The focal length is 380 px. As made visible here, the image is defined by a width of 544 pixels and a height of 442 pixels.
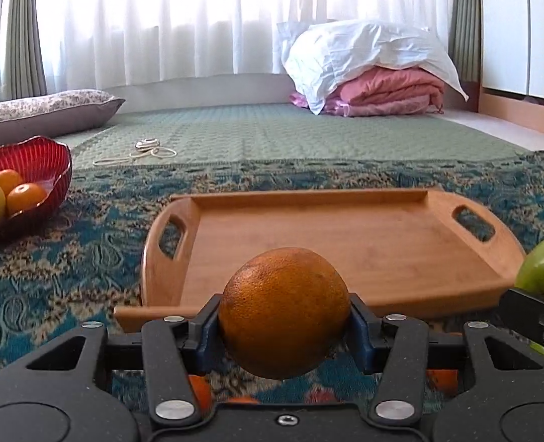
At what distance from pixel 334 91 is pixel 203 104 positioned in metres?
0.64

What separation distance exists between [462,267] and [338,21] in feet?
5.29

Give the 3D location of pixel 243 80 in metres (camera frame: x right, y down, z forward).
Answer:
(-0.139, -0.657, 1.671)

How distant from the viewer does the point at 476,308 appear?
0.27m

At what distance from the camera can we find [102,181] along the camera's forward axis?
0.63m

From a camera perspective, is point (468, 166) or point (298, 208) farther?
point (468, 166)

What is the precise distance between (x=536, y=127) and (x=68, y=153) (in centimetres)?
158.2

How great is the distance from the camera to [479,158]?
30.86 inches

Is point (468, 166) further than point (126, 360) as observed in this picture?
Yes

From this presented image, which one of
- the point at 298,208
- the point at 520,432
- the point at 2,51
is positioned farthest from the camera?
the point at 2,51

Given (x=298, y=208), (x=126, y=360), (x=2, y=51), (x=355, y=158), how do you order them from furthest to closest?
(x=2, y=51)
(x=355, y=158)
(x=298, y=208)
(x=126, y=360)

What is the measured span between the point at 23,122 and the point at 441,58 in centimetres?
165.2

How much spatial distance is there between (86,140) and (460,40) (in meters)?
1.74

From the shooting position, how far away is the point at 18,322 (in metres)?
0.27

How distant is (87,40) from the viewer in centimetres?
148.9

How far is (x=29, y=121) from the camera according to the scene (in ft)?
3.63

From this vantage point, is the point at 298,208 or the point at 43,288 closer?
the point at 43,288

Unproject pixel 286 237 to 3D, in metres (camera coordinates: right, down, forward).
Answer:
(0.015, 0.018, 0.404)

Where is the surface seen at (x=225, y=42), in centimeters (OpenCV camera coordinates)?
(-22.0, -81.8, 158.4)

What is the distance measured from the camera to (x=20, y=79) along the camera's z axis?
1.34 m

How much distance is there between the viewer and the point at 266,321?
11.3 cm

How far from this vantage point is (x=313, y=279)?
0.12 m

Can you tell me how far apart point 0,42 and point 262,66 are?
50.81 inches
